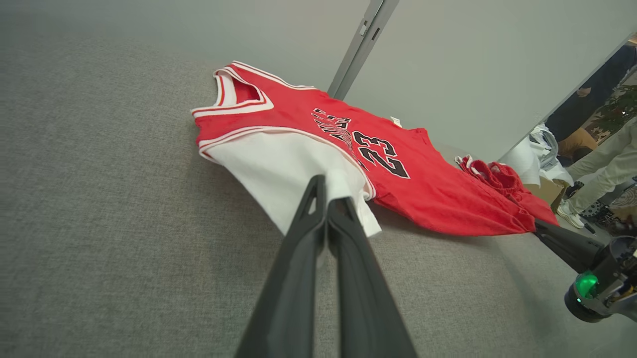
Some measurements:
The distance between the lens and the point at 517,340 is 23.5 centimetres.
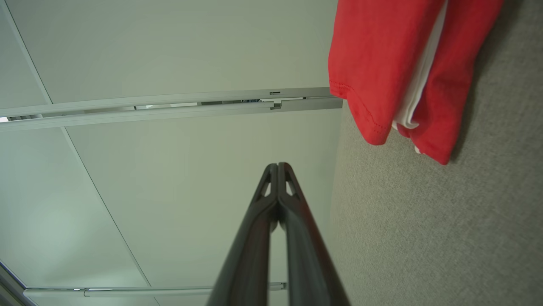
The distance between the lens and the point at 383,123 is 14.2 centimetres.
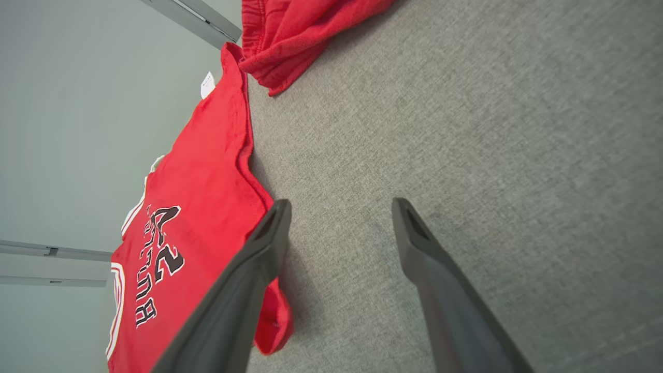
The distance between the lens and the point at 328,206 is 15.1 centimetres.
